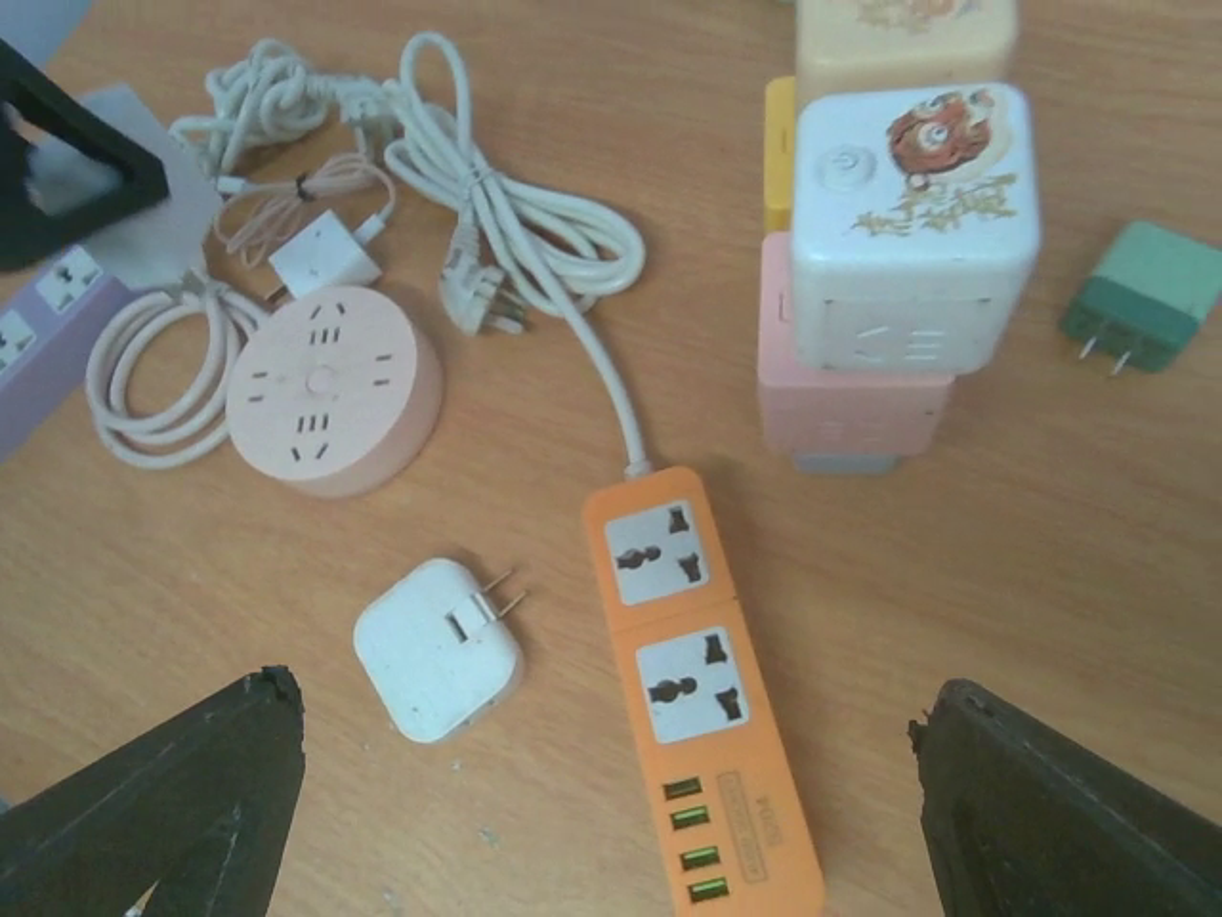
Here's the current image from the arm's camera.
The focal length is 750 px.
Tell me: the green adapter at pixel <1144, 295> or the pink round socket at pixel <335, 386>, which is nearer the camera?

The green adapter.

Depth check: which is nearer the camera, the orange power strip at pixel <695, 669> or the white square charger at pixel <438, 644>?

The orange power strip.

